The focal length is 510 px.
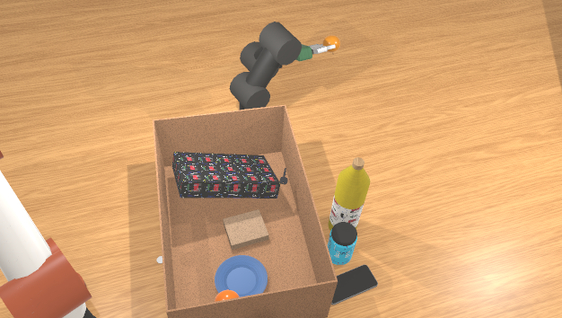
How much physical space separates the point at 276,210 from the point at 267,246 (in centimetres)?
13.0

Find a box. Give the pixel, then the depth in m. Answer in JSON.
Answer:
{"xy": [223, 176], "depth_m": 1.472}

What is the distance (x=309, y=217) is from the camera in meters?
1.409

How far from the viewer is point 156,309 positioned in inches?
53.60

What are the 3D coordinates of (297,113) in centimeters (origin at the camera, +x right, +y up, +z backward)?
(6.0, 16.4, -185.1)

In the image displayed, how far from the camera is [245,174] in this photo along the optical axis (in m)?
1.508

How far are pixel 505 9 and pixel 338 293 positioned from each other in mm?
1668

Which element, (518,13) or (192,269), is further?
(518,13)

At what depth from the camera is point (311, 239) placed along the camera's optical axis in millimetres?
1424

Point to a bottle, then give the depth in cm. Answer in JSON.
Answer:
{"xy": [349, 194], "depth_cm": 135.5}

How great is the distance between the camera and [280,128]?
1639mm

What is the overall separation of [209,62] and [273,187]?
735 mm

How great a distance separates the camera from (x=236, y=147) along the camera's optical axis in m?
1.666

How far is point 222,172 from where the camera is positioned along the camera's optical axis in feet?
4.888

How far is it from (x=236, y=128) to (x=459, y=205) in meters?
0.756

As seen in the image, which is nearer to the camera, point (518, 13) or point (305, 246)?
point (305, 246)

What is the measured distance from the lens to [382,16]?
225.6 cm

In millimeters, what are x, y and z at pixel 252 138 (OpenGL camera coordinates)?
(-92, 65, -1648)
